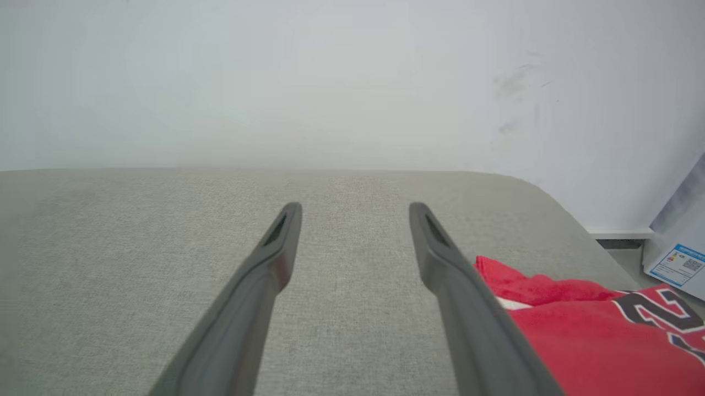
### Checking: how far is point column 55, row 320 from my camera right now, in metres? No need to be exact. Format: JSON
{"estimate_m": 0.21}

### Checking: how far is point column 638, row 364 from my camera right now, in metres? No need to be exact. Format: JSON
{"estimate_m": 0.17}

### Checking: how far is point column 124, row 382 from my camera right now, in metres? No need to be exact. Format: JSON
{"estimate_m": 0.18}

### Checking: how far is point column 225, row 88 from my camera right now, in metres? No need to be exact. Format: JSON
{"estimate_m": 0.56}

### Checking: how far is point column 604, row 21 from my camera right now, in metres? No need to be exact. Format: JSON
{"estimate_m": 0.47}

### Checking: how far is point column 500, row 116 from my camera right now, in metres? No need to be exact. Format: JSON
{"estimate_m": 0.57}

